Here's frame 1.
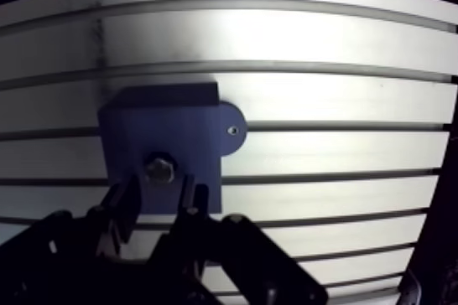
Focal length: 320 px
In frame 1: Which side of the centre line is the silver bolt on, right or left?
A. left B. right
A
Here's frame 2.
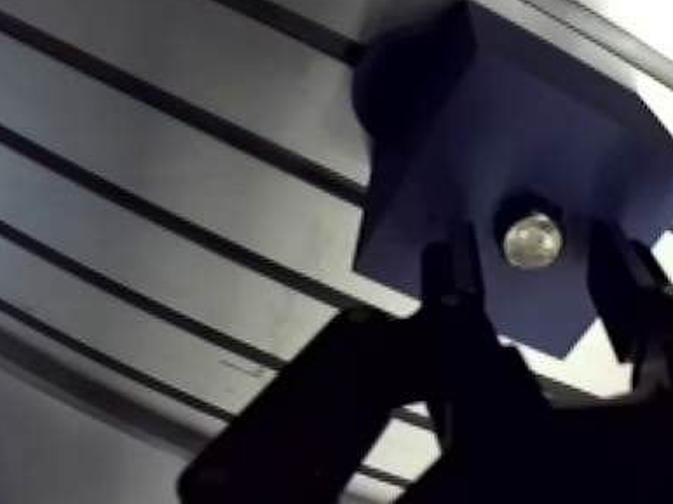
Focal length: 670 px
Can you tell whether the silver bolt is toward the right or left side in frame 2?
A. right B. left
A
